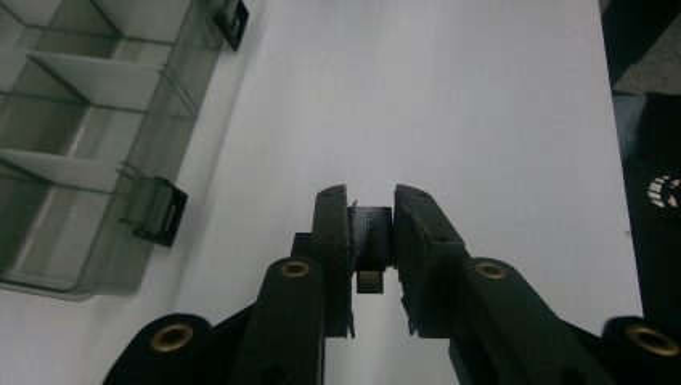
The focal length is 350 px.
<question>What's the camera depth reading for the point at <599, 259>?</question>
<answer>Estimated at 16.9 cm.</answer>
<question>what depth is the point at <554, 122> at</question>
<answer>19.3 cm, roughly.</answer>
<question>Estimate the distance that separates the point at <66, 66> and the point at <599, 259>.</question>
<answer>Around 27.1 cm.</answer>
